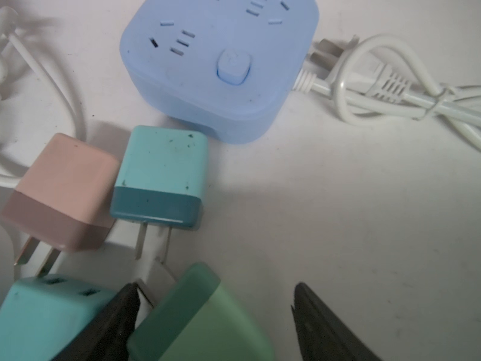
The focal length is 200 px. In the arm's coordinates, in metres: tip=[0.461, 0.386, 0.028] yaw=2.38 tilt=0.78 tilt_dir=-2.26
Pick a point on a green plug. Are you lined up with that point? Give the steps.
Green plug: at (200, 319)
Spot straight below the gripper: (214, 292)
Error right in the picture ≈ -0.004 m
Error up in the picture ≈ -0.006 m
Picture right, in the arm's axes = (cos(yaw), sin(yaw)) = (cos(2.38), sin(2.38)) = (-0.724, 0.690)
Picture up, in the arm's axes = (-sin(yaw), cos(yaw)) = (-0.690, -0.724)
Move = error right × picture right + error up × picture up = -0.004 × (-0.724, 0.690) + (-0.006) × (-0.690, -0.724) = (0.007, 0.002) m
New position = tip + move = (0.461, 0.386) + (0.007, 0.002) = (0.468, 0.388) m
Length of the move = √(0.007² + 0.002²) = 0.007 m
Lined up (within 0.02 m)? 0.007 < 0.02, so yes
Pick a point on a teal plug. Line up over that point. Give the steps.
Teal plug: at (161, 174)
Spot straight below the gripper: (214, 292)
Error right in the picture ≈ -0.024 m
Error up in the picture ≈ 0.049 m
Picture right, in the arm's axes = (cos(yaw), sin(yaw)) = (cos(2.38), sin(2.38)) = (-0.724, 0.690)
Picture up, in the arm's axes = (-sin(yaw), cos(yaw)) = (-0.690, -0.724)
Move = error right × picture right + error up × picture up = -0.024 × (-0.724, 0.690) + 0.049 × (-0.690, -0.724) = (-0.016, -0.052) m
New position = tip + move = (0.461, 0.386) + (-0.016, -0.052) = (0.445, 0.334) m
Length of the move = √((-0.016)² + (-0.052)²) = 0.054 m
Lined up already (within 0.02 m)? 0.054 ≥ 0.02, so no
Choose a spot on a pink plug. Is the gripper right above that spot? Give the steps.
Pink plug: at (62, 187)
Spot straight below the gripper: (214, 292)
Error right in the picture ≈ -0.070 m
Error up in the picture ≈ 0.044 m
Picture right, in the arm's axes = (cos(yaw), sin(yaw)) = (cos(2.38), sin(2.38)) = (-0.724, 0.690)
Picture up, in the arm's axes = (-sin(yaw), cos(yaw)) = (-0.690, -0.724)
Move = error right × picture right + error up × picture up = -0.070 × (-0.724, 0.690) + 0.044 × (-0.690, -0.724) = (0.020, -0.080) m
New position = tip + move = (0.461, 0.386) + (0.020, -0.080) = (0.481, 0.306) m
Length of the move = √(0.020² + (-0.080)²) = 0.082 m
Lined up (within 0.02 m)? 0.082 ≥ 0.02, so no
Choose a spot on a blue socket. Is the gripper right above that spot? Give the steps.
Blue socket: at (219, 62)
Spot straight below the gripper: (214, 292)
Error right in the picture ≈ 0.005 m
Error up in the picture ≈ 0.104 m
Picture right, in the arm's axes = (cos(yaw), sin(yaw)) = (cos(2.38), sin(2.38)) = (-0.724, 0.690)
Picture up, in the arm's axes = (-sin(yaw), cos(yaw)) = (-0.690, -0.724)
Move = error right × picture right + error up × picture up = 0.005 × (-0.724, 0.690) + 0.104 × (-0.690, -0.724) = (-0.075, -0.072) m
New position = tip + move = (0.461, 0.386) + (-0.075, -0.072) = (0.386, 0.314) m
Length of the move = √((-0.075)² + (-0.072)²) = 0.104 m
Lined up (within 0.02 m)? 0.104 ≥ 0.02, so no
